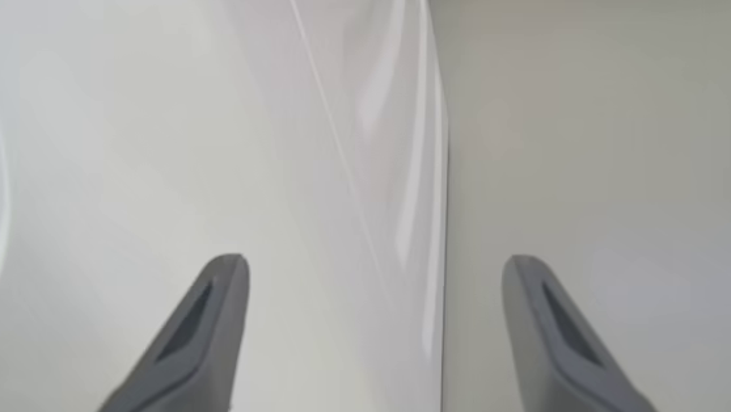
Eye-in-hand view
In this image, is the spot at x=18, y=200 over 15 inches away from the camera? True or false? False
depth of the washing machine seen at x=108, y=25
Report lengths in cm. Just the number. 16.2
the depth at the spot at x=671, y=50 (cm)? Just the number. 69.6
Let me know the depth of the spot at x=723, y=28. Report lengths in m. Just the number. 0.706
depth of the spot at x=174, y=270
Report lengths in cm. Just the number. 23.2
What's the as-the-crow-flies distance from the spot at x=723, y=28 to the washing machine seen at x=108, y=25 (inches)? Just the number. 28.8
